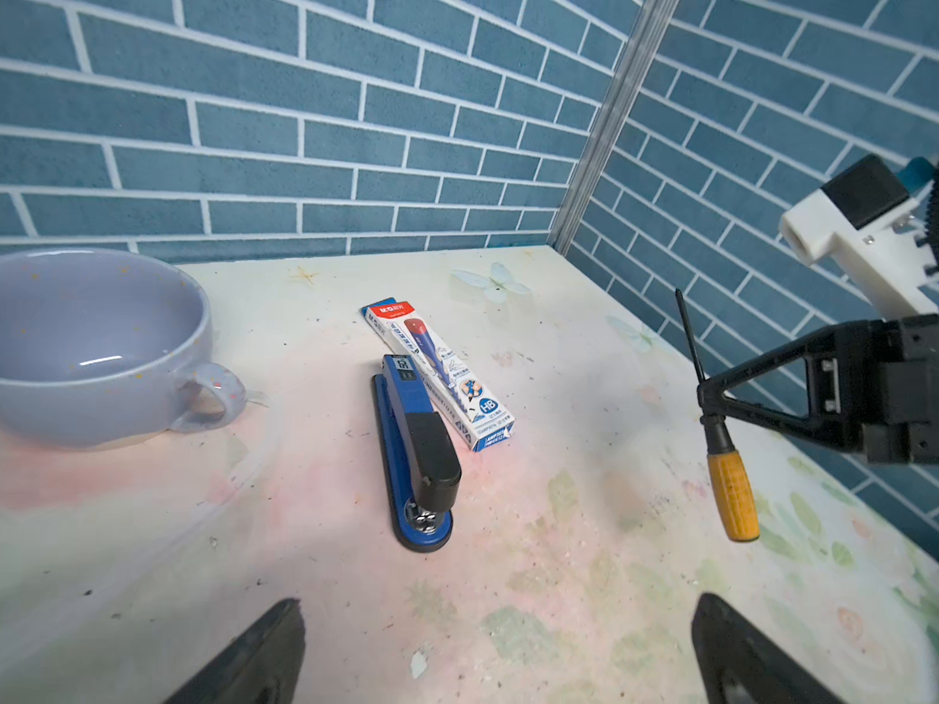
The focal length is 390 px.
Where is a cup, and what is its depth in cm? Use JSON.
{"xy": [77, 331], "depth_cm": 25.7}
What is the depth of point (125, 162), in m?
0.337
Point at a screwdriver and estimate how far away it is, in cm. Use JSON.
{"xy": [726, 465], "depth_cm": 25.5}
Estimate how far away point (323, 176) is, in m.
0.443
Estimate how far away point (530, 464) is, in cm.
35.1
